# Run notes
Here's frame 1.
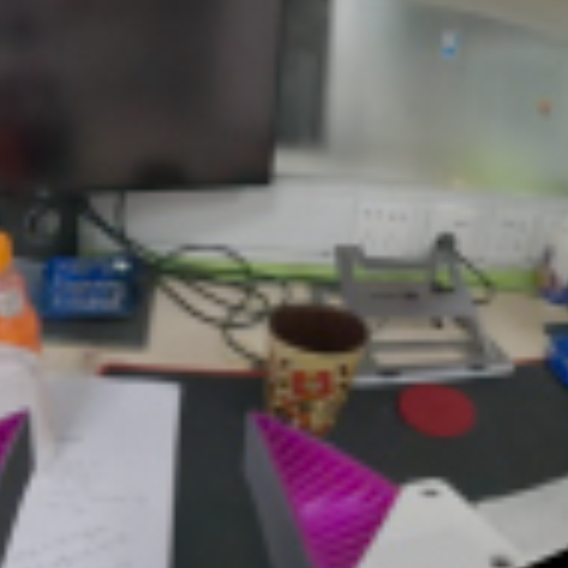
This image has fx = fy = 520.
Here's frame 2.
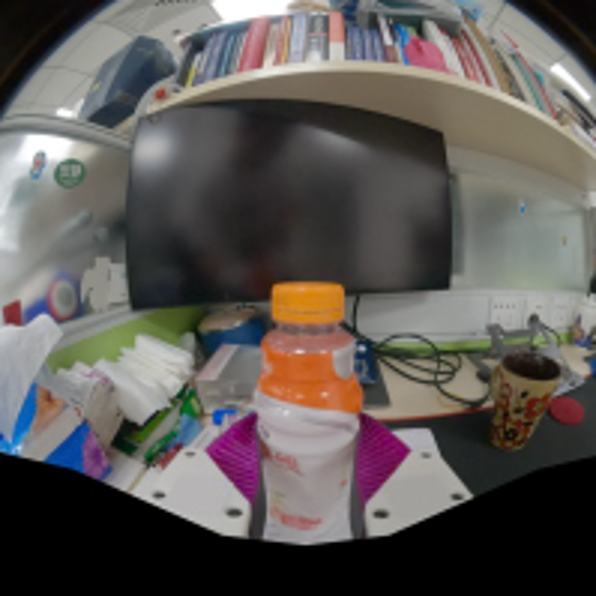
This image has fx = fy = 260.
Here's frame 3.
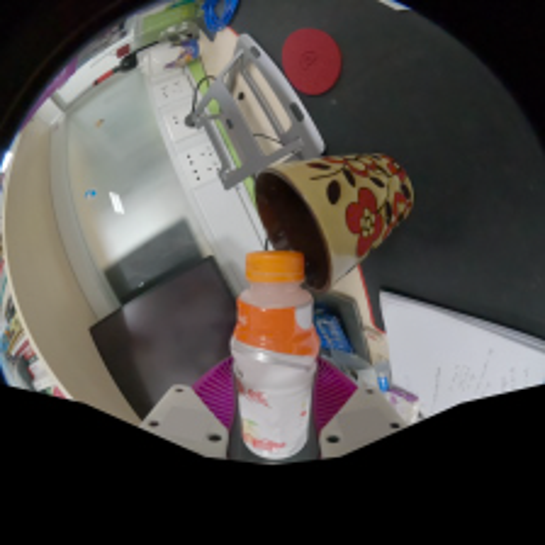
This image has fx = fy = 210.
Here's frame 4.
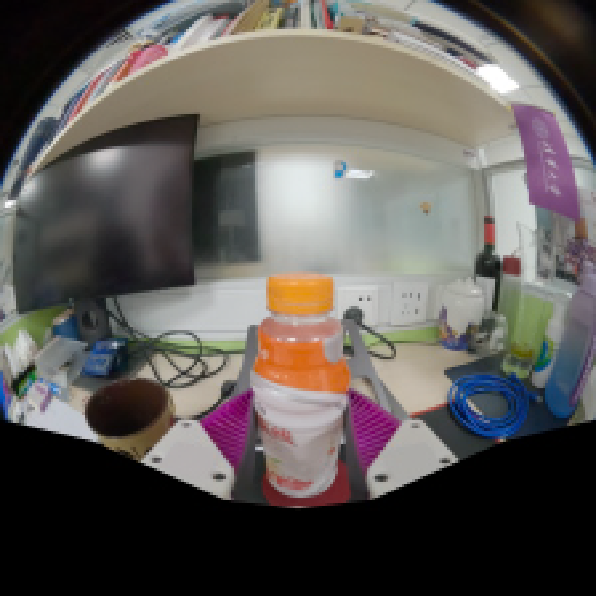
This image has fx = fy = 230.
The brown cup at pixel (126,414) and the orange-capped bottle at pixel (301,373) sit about 20.1 cm from each other.
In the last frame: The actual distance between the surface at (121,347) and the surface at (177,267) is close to 19.7 cm.
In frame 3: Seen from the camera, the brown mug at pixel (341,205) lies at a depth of 9.8 cm.
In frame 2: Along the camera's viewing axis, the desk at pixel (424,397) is 35.7 cm out.
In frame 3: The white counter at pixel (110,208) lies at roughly 33.6 cm from the camera.
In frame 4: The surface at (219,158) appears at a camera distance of 37.4 cm.
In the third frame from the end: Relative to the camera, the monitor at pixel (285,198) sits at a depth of 36.5 cm.
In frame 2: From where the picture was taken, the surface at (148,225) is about 33.5 cm away.
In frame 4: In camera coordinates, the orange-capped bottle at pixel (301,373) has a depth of 10.2 cm.
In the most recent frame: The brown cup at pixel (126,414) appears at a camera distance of 15.8 cm.
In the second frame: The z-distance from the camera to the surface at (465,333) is 48.5 cm.
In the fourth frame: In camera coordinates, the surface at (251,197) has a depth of 40.2 cm.
